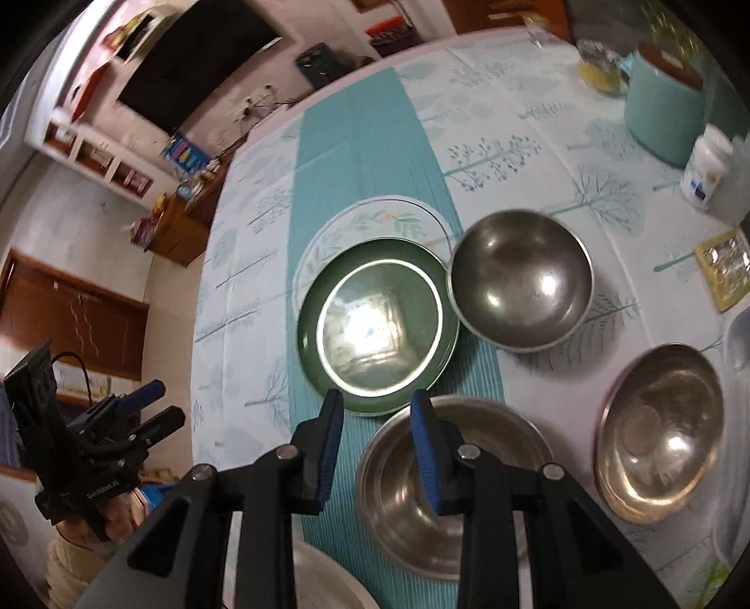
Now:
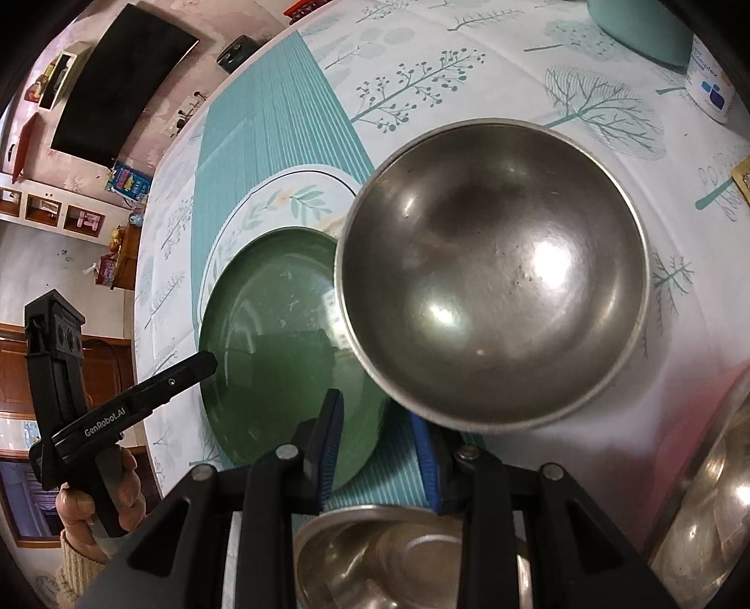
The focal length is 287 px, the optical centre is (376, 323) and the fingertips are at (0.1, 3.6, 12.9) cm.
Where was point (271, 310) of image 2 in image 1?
[374, 288]
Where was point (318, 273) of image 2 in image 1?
[420, 272]
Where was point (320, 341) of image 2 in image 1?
[411, 312]
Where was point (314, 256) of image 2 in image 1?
[418, 262]
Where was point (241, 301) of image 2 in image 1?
[348, 279]
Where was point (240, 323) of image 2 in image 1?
[344, 293]
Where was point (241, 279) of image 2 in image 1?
[353, 265]
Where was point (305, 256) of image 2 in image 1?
[411, 260]
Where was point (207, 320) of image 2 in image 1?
[314, 287]
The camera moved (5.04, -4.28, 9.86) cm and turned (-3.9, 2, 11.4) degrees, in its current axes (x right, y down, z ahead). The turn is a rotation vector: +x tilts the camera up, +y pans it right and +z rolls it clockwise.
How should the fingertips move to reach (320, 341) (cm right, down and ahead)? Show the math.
Match in image 1: (411, 312)
Lens distortion: small
With the camera's turn undone = (411, 312) rotated by (3.9, -2, -11.4) degrees = (396, 287)
Shift in x = 396 − 320 = 76 px
Pixels from centre = 396 − 376 = 20 px
Depth = (focal length × move right − pixels from centre × move ahead) ÷ shift = (287 × 5.04 − 20 × 9.86) ÷ 76 = (1446.48 − 197.2) ÷ 76 = 1249.28 ÷ 76 = 16.4 cm
Right of the camera = (x − centre x) × depth ÷ focal length = (320 − 376) × 16.4 ÷ 287 = -3.2 cm
Down from the camera = (y − centre y) × depth ÷ focal length = (341 − 323) × 16.4 ÷ 287 = 1.0 cm
Offset = (right, down, depth) − fingertips = (-3.2, 1.0, 16.4) − (0.1, 3.6, 12.9) = (-3.3, -2.6, 3.5) cm
Between the fingers? no
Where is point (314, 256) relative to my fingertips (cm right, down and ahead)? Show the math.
Match in image 1: (418, 262)
Lens distortion: small
With the camera's turn undone = (418, 262) rotated by (3.9, -2, -11.4) degrees = (394, 235)
Shift in x = 394 − 314 = 80 px
Pixels from centre = 394 − 376 = 18 px
Depth = (focal length × move right − pixels from centre × move ahead) ÷ shift = (287 × 5.04 − 18 × 9.86) ÷ 80 = (1446.48 − 177.48) ÷ 80 = 1269 ÷ 80 = 15.9 cm
Right of the camera ≈ -3.6 cm
Down from the camera ≈ -3.8 cm
Offset = (right, down, depth) − fingertips = (-3.6, -3.8, 15.9) − (0.1, 3.6, 12.9) = (-3.7, -7.4, 3.0) cm
Between the fingers? no
